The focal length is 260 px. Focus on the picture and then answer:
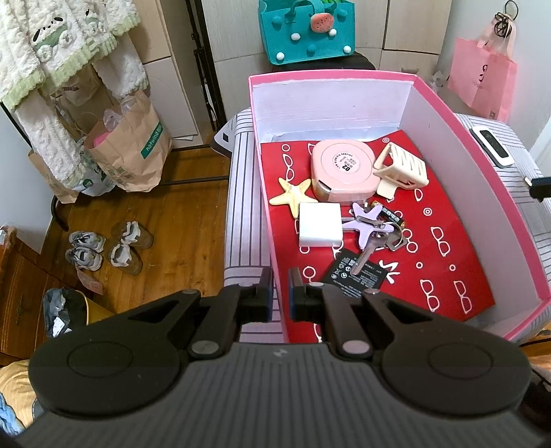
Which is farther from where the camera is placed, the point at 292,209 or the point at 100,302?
the point at 100,302

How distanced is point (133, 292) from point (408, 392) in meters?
1.09

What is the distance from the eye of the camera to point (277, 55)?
697 millimetres

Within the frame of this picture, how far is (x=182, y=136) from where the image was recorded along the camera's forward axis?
121.2cm

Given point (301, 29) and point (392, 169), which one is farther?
point (301, 29)

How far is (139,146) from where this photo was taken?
84.3 centimetres

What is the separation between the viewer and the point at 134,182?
35.44 inches

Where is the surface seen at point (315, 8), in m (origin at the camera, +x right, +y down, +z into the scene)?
(0.109, -0.603, 0.574)

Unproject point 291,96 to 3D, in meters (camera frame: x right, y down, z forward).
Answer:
(0.015, -0.131, 0.269)

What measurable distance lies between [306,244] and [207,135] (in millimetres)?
1209

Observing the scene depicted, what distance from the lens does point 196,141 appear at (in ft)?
4.08

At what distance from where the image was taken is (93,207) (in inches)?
44.69

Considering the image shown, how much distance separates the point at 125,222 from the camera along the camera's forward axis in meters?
1.00

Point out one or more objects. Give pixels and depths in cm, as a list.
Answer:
- yellow starfish (294, 194): 26.8 cm
- cream rack (401, 168): 22.5 cm
- purple starfish (370, 227): 24.0 cm
- white charger (320, 223): 23.8 cm
- pink box (448, 113): 21.4 cm
- pink round case (343, 170): 25.7 cm

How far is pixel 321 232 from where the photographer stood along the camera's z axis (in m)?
0.23

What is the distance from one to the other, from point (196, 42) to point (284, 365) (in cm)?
126.5

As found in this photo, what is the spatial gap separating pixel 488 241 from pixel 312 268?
0.18 meters

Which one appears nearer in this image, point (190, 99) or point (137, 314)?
point (137, 314)
